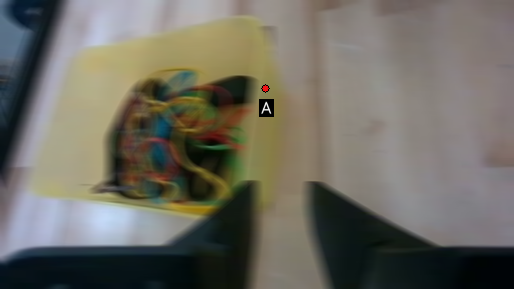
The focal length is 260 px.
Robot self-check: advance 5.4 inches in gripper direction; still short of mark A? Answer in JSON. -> {"estimate": false}
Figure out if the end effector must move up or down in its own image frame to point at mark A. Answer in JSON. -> {"estimate": "up"}
